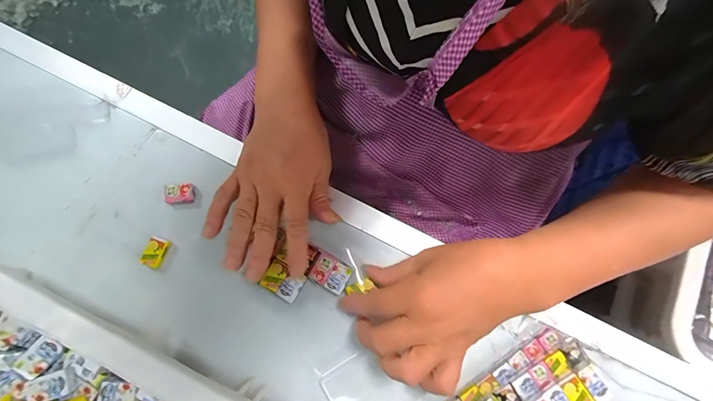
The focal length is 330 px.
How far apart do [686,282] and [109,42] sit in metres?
1.62

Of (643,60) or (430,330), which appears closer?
(643,60)

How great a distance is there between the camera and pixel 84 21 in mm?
1182

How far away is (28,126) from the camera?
0.32 metres

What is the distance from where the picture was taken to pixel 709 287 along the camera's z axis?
1.197 feet

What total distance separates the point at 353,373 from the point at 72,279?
0.26 m

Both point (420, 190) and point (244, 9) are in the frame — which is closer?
point (420, 190)

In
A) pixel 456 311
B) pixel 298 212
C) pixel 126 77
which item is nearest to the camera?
pixel 456 311

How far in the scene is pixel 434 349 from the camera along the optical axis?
0.24 meters

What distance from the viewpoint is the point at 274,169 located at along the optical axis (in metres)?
0.27

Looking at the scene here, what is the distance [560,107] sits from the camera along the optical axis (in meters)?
0.19

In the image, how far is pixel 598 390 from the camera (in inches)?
10.13

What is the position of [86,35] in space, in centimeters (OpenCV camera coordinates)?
(-94.3, -57.7, 116.1)

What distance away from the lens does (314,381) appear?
28.1cm

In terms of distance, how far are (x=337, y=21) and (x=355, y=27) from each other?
17 mm

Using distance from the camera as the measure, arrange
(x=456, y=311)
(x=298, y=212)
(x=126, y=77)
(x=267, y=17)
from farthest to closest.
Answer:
(x=126, y=77), (x=267, y=17), (x=298, y=212), (x=456, y=311)

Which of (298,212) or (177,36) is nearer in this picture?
(298,212)

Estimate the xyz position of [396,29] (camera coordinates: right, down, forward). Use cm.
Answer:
(2.6, -11.0, 21.4)

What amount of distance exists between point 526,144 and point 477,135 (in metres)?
0.03

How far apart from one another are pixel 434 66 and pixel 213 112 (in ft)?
1.11

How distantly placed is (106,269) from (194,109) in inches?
38.26

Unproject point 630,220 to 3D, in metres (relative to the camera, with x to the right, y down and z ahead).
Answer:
(0.208, 0.015, 0.252)

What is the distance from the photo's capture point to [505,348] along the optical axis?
0.965 feet
